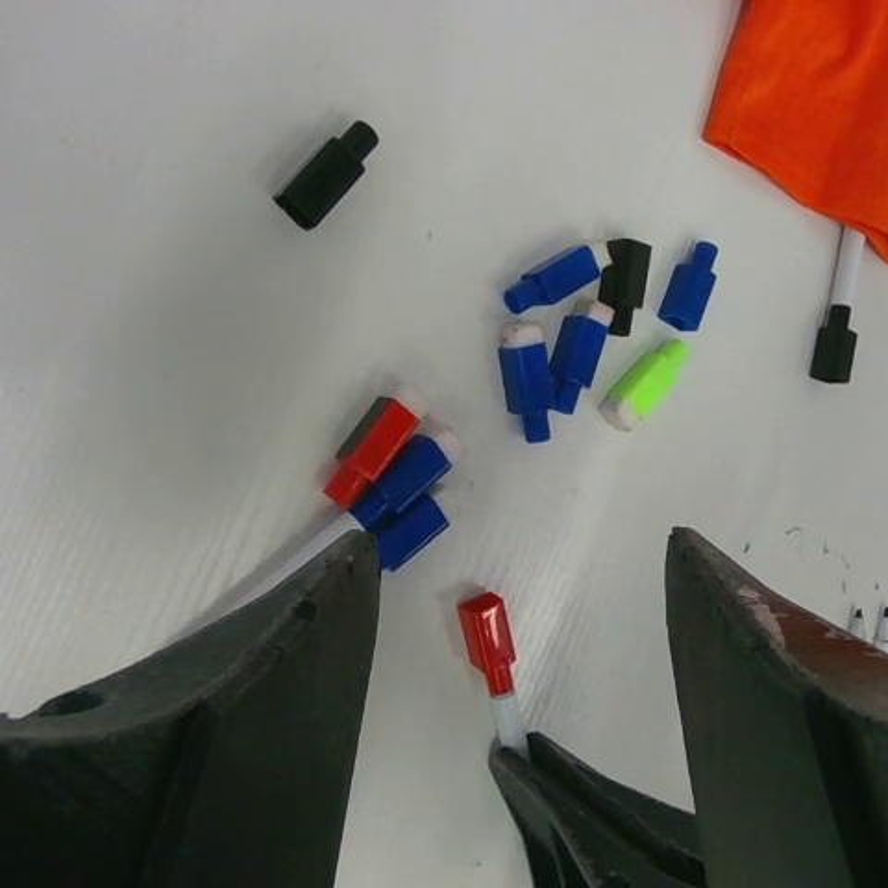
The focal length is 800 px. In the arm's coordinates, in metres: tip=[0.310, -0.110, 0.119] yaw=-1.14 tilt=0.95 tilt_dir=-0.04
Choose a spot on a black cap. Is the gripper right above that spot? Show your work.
Black cap: pixel (324, 180)
Where the gripper would land: (339, 489)
Gap right in the picture ≈ -0.004 m
Gap up in the picture ≈ 0.088 m
Picture right, in the arm's axes = (cos(yaw), sin(yaw)) = (cos(-1.14), sin(-1.14)) = (0.418, -0.909)
Picture up, in the arm's axes = (-sin(yaw), cos(yaw)) = (0.909, 0.418)
Move = gap right × picture right + gap up × picture up = -0.004 × (0.418, -0.909) + 0.088 × (0.909, 0.418) = (0.078, 0.040) m
Goal = tip + move = (0.310, -0.110) + (0.078, 0.040) = (0.388, -0.070) m
Distance to move = √(0.078² + 0.040²) = 0.088 m
Lined up (within 0.02 m)? 0.088 ≥ 0.02, so no
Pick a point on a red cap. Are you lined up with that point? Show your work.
Red cap: pixel (481, 611)
Where the gripper would land: (339, 489)
Gap right in the picture ≈ 0.048 m
Gap up in the picture ≈ -0.044 m
Picture right, in the arm's axes = (cos(yaw), sin(yaw)) = (cos(-1.14), sin(-1.14)) = (0.418, -0.909)
Picture up, in the arm's axes = (-sin(yaw), cos(yaw)) = (0.909, 0.418)
Move = gap right × picture right + gap up × picture up = 0.048 × (0.418, -0.909) + (-0.044) × (0.909, 0.418) = (-0.020, -0.062) m
Goal = tip + move = (0.310, -0.110) + (-0.020, -0.062) = (0.290, -0.172) m
Distance to move = √((-0.020)² + (-0.062)²) = 0.065 m
Lined up (within 0.02 m)? 0.065 ≥ 0.02, so no
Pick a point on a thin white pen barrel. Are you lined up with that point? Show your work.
Thin white pen barrel: pixel (853, 241)
Where the gripper would land: (339, 489)
Gap right in the picture ≈ 0.233 m
Gap up in the picture ≈ 0.093 m
Picture right, in the arm's axes = (cos(yaw), sin(yaw)) = (cos(-1.14), sin(-1.14)) = (0.418, -0.909)
Picture up, in the arm's axes = (-sin(yaw), cos(yaw)) = (0.909, 0.418)
Move = gap right × picture right + gap up × picture up = 0.233 × (0.418, -0.909) + 0.093 × (0.909, 0.418) = (0.182, -0.173) m
Goal = tip + move = (0.310, -0.110) + (0.182, -0.173) = (0.492, -0.283) m
Distance to move = √(0.182² + (-0.173)²) = 0.251 m
Lined up (within 0.02 m)? 0.251 ≥ 0.02, so no
